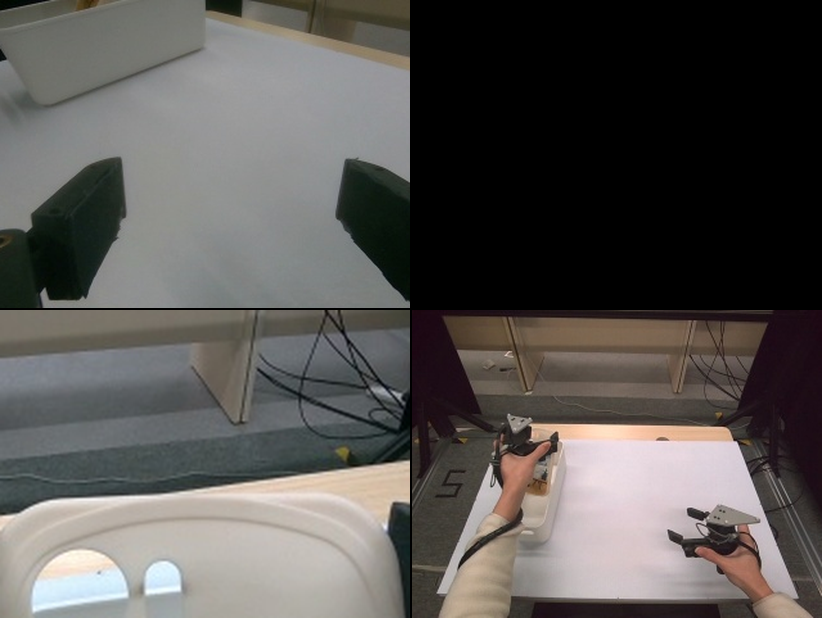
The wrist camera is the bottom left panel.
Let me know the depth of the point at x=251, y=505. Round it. 0.1 m
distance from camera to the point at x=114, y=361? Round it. 2.3 m
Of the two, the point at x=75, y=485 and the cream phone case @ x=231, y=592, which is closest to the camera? the cream phone case @ x=231, y=592
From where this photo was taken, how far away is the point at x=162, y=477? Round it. 1.5 m
